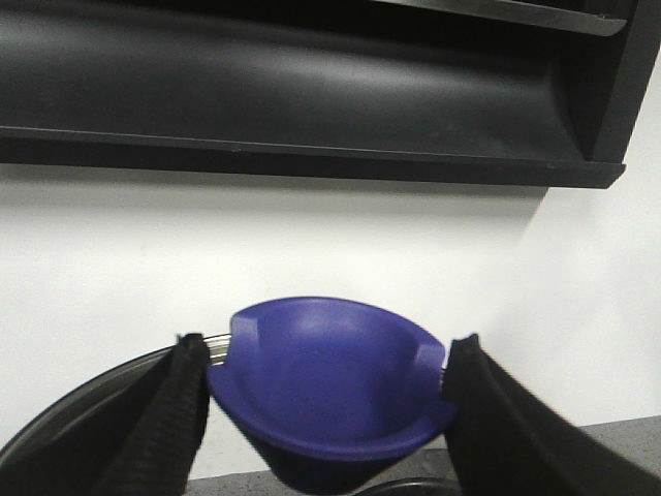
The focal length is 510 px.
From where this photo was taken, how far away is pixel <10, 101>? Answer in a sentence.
Pixel <10, 101> sits about 30 cm away.

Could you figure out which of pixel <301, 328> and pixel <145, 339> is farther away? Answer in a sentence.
The more distant is pixel <145, 339>.

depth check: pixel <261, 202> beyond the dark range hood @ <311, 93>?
yes

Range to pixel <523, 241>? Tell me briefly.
Roughly 50 cm from the viewpoint.

